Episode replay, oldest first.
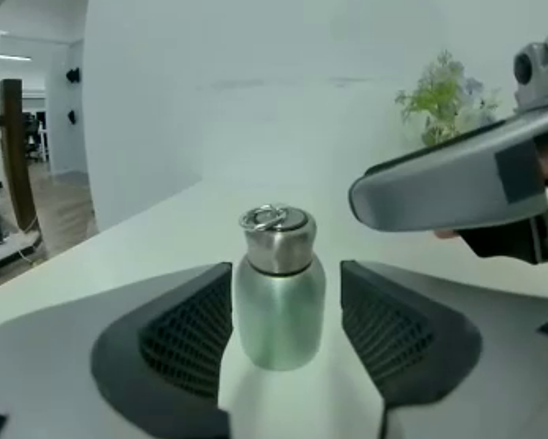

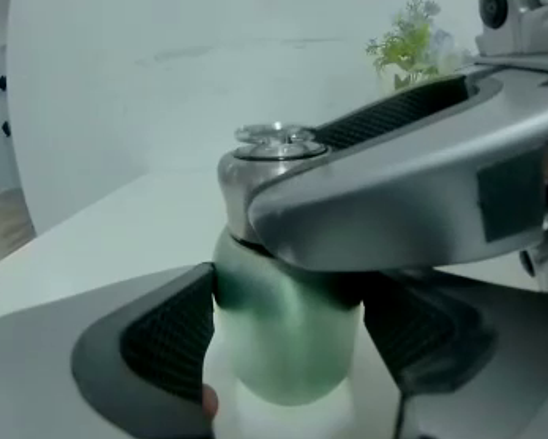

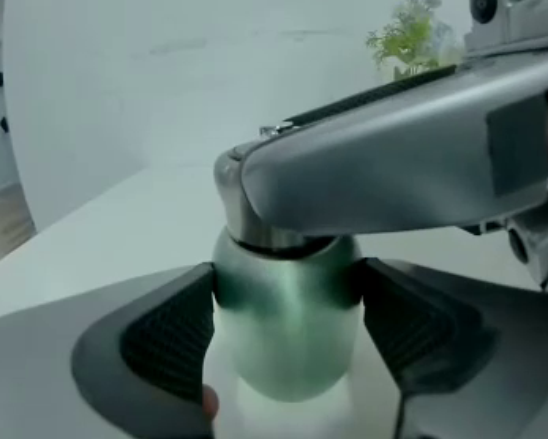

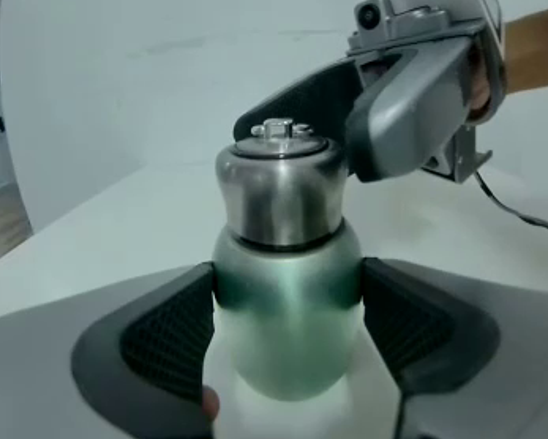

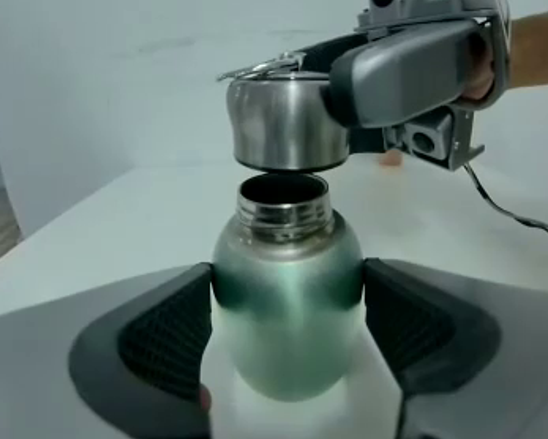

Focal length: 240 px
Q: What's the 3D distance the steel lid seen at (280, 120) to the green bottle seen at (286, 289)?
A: 0.055 m.
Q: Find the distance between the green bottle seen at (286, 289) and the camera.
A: 0.081 m.
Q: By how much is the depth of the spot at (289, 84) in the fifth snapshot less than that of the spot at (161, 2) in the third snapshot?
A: 0.302 m.
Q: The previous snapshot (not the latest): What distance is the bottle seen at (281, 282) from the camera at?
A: 0.076 m.
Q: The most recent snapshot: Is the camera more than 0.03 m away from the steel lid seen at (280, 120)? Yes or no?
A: Yes.
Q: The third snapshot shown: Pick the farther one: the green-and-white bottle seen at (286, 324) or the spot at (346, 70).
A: The spot at (346, 70).
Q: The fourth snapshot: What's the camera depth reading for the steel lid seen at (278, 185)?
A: 0.065 m.
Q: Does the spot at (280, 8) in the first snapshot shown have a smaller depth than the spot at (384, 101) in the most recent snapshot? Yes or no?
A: No.
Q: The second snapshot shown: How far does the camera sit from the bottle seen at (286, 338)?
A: 0.100 m.
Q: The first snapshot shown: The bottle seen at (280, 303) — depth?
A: 0.172 m.
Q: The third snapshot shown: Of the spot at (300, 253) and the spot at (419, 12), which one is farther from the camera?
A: The spot at (419, 12).
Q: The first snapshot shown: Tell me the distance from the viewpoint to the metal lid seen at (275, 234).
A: 0.153 m.
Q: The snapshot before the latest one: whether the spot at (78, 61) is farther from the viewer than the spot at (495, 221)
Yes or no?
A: Yes.
